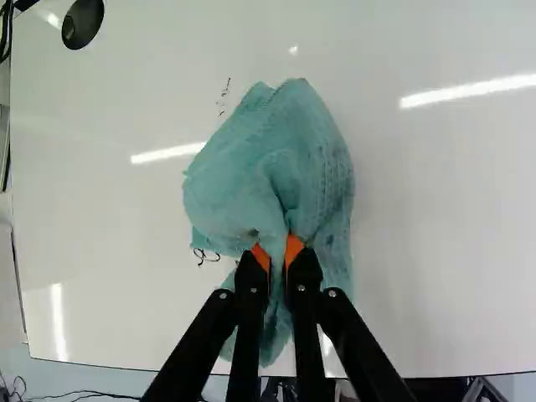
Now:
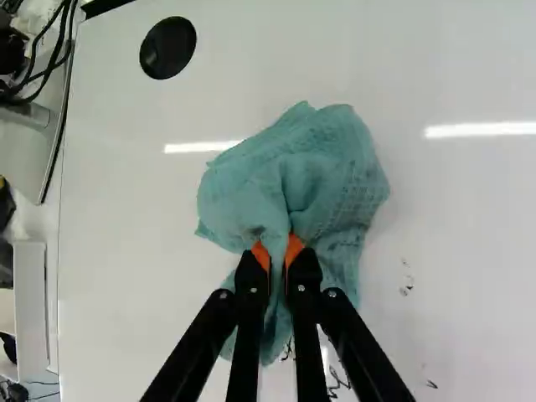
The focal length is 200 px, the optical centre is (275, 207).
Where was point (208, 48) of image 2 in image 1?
[113, 13]
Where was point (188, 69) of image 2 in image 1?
[99, 34]
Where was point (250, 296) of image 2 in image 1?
on the gripper
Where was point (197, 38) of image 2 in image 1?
[105, 9]
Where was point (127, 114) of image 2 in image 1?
[55, 85]
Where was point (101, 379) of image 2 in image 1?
[61, 326]
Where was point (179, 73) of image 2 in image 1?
[92, 39]
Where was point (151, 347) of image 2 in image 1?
[96, 285]
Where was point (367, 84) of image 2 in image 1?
[239, 12]
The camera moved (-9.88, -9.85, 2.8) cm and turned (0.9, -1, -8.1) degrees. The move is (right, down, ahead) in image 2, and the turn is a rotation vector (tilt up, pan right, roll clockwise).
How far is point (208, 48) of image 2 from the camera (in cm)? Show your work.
In image 1: (113, 13)
Lens distortion: too large to triangulate
Depth by eye ≈ 24.9 cm
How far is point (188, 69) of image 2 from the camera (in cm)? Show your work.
In image 1: (99, 34)
Lens distortion: too large to triangulate
Depth by eye ≈ 25.5 cm
